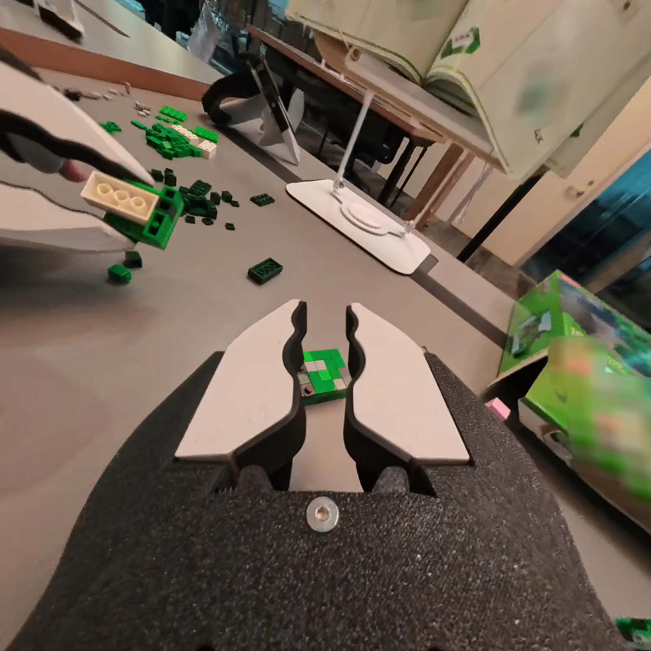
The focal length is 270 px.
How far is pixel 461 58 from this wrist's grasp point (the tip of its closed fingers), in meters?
0.291

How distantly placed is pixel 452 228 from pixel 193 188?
3.693m

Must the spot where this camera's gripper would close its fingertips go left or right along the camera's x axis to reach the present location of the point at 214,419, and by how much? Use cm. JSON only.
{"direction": "left", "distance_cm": 2.9}

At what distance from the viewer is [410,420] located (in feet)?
0.233

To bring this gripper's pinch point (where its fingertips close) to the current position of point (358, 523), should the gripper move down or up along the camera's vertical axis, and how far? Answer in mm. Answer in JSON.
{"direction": "down", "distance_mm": 45}

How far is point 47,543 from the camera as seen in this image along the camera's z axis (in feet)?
0.330

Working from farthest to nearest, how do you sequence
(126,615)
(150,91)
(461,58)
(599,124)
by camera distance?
(150,91) > (599,124) > (461,58) > (126,615)

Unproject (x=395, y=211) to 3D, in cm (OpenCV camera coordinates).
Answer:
(73.6, -119.0, 285.6)

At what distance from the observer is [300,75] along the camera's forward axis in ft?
5.557

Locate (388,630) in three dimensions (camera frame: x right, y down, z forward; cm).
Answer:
(0.9, 4.2, 3.8)

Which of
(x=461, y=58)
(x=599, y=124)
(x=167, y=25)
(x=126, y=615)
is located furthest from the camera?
(x=167, y=25)

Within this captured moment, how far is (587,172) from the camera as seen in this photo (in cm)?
262.2

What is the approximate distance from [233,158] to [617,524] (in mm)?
580

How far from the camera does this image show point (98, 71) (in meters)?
0.384

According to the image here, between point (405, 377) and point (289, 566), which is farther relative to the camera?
point (405, 377)

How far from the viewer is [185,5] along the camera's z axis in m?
2.397

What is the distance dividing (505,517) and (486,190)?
3867 millimetres

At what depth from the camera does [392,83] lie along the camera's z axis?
30.6 cm

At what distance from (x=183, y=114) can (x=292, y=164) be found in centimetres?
17.7

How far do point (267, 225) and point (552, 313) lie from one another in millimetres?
335

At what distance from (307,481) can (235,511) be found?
0.375 feet

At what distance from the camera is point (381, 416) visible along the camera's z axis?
0.236 feet

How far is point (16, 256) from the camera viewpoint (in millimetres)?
168

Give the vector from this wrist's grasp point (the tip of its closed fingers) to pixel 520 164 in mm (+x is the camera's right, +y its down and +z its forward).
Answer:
(210, -163, 150)

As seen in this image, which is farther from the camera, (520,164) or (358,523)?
(520,164)

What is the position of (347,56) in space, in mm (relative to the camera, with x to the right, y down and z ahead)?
(25, -310, 315)

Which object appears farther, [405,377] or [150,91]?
[150,91]
